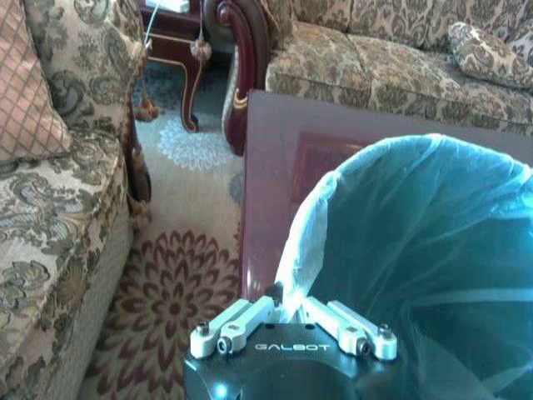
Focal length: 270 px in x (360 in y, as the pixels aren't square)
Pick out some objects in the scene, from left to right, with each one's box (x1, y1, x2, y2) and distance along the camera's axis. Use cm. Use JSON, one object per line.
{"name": "floral sofa", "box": [0, 0, 150, 399], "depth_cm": 56.5}
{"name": "floral rug", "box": [79, 64, 242, 400], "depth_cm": 104.8}
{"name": "wooden side table", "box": [140, 0, 204, 132], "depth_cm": 126.1}
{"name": "floral sofa", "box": [205, 0, 533, 152], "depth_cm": 148.3}
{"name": "floral pillow", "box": [448, 22, 533, 89], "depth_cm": 147.7}

